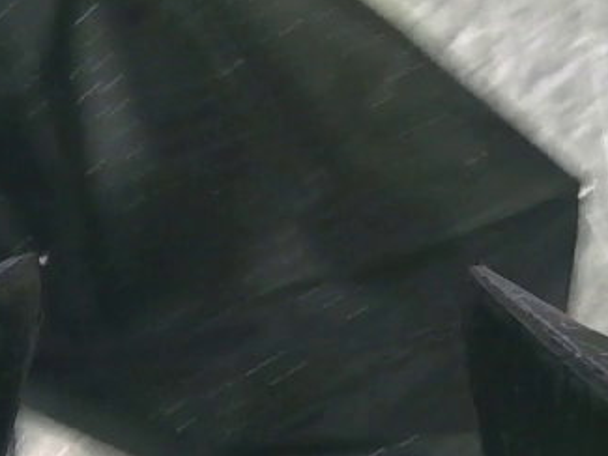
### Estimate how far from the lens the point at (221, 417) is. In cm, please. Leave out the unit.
27

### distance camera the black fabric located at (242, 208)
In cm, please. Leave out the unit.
27

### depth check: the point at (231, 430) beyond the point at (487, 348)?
Yes.

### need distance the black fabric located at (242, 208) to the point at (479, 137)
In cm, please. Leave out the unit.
12

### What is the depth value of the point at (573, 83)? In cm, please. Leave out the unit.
48

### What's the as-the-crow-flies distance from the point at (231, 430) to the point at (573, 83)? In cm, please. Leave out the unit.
34

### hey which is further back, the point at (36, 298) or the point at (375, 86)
point at (375, 86)

